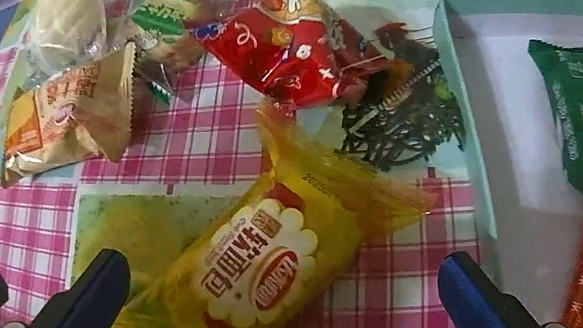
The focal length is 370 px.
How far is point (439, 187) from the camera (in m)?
0.15
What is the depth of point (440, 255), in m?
0.14
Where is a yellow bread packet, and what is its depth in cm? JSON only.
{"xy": [77, 116], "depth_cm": 16.3}
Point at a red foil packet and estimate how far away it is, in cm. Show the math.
Location: (285, 45)
Edges: (255, 89), (326, 5)
Size in the image = √((326 − 255)² + (89 − 5)²) = 110 px
True size ≈ 4.5 cm
Distance from the camera = focal length × true size / size in the image = 370 × 4.5 / 110 = 15.1 cm
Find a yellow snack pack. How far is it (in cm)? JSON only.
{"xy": [299, 225], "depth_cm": 10.8}
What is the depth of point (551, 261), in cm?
12.3
